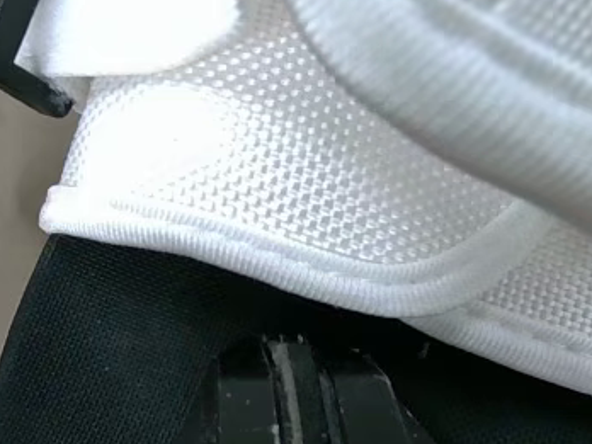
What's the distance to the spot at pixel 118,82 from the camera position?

Around 91 millimetres

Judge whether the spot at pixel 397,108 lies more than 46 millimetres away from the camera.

Yes

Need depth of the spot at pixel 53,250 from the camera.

Around 106 millimetres

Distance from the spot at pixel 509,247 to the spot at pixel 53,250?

Around 69 millimetres

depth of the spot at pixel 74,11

Around 92 millimetres

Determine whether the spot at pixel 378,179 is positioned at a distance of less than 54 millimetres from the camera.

No

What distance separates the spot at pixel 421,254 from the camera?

Around 80 millimetres

